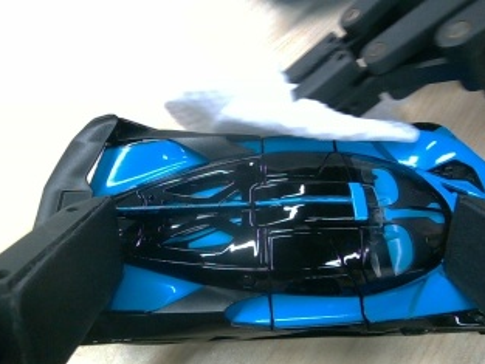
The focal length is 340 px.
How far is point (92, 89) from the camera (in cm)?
16.3
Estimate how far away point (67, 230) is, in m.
0.068
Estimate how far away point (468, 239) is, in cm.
7.7
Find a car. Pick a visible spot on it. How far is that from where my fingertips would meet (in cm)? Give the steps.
Where the fingertips would meet: at (278, 208), depth ≈ 11.4 cm
Car: at (284, 228), depth ≈ 8.5 cm
Ahead = object depth - fingertip depth = 8.5 - 11.4 = -2.9 cm
Right of the fingertips ≈ -0.1 cm
Down from the fingertips ≈ 0.3 cm
Straight-line distance = sqrt(ahead^2 + right^2 + down^2) = sqrt((-2.9)^2 + (-0.1)^2 + 0.3^2) = 2.9 cm
